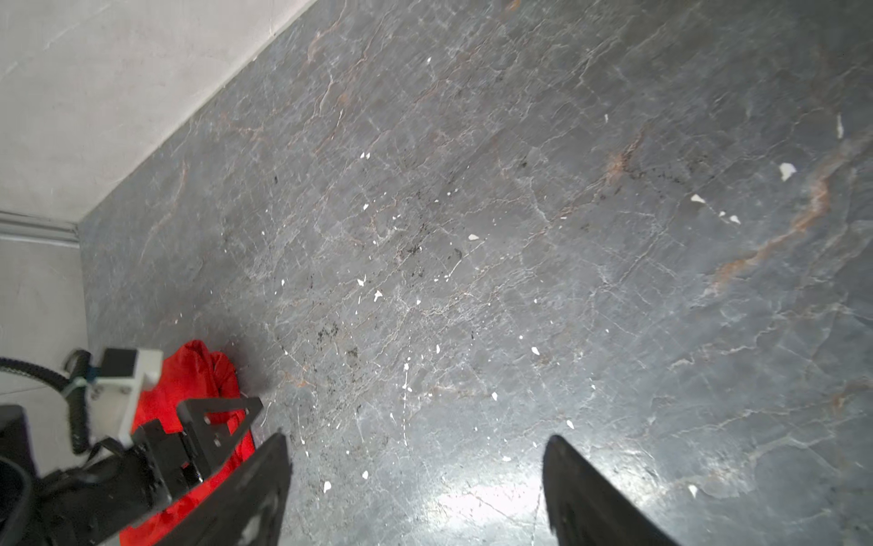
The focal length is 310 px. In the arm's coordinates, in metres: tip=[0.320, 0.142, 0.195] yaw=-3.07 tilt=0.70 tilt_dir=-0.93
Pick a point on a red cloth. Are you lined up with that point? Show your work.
Red cloth: at (198, 374)
Spot straight below the gripper: (505, 358)
Offset right in the picture ≈ -0.342 m
Offset up in the picture ≈ -0.031 m
Picture right, in the arm's axes = (cos(yaw), sin(yaw)) = (cos(-3.07), sin(-3.07)) = (-0.997, -0.072)
Picture up, in the arm's axes = (-sin(yaw), cos(yaw)) = (0.072, -0.997)
Move = offset right × picture right + offset up × picture up = -0.342 × (-0.997, -0.072) + (-0.031) × (0.072, -0.997) = (0.339, 0.056) m
Target = tip + move = (0.320, 0.142) + (0.339, 0.056) = (0.659, 0.198) m
Distance to move = √(0.339² + 0.056²) = 0.344 m
Lined up (within 0.02 m)? 0.344 ≥ 0.02, so no
